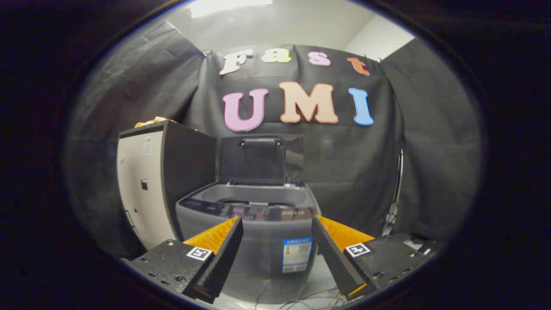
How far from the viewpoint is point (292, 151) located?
0.553m

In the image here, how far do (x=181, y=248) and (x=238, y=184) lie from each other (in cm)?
50.8

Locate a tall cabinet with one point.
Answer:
(148,189)

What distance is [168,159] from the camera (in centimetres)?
30.2

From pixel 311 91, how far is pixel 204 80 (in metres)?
0.835

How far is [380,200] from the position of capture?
712 mm

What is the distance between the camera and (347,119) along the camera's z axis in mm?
734

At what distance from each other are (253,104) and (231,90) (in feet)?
0.748

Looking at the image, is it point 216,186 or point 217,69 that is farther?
point 217,69

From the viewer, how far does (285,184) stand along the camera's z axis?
0.534m

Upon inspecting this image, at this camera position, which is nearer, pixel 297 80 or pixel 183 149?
pixel 183 149

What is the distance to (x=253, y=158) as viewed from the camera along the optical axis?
56.1 centimetres

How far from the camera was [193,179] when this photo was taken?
1.470 feet

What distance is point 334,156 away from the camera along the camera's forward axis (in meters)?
0.741

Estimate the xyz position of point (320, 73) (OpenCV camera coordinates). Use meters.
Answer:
(0.283, -0.673, 0.745)

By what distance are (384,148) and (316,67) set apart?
0.780 metres

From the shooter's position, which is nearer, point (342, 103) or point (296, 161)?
point (296, 161)

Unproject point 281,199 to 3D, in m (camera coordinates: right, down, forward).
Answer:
(0.010, 0.162, 0.493)

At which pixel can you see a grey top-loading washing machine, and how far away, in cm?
[258,241], 24.0 cm
